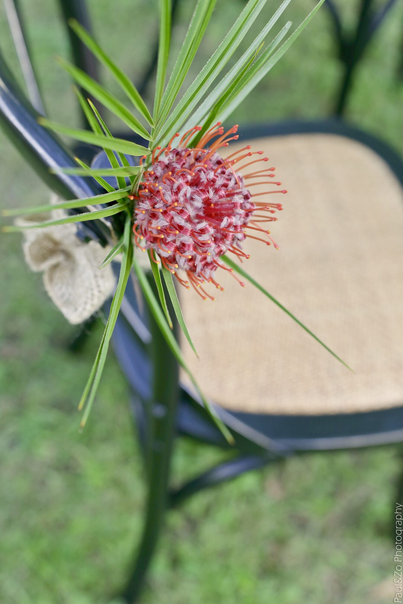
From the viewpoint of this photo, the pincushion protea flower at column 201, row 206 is 42 centimetres away.
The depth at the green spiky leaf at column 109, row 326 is 39 centimetres.
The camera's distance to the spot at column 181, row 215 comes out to 42 centimetres.
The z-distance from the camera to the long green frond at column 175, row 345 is 46 centimetres.
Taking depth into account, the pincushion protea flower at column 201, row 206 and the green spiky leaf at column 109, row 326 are 9 centimetres apart.
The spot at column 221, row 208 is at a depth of 43 centimetres.
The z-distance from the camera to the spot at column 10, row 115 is 42 centimetres.
